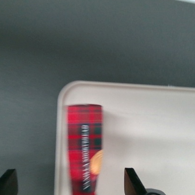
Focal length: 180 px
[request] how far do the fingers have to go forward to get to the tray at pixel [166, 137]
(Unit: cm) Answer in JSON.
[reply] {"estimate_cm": 14}
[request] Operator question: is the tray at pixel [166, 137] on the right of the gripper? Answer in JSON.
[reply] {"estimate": true}
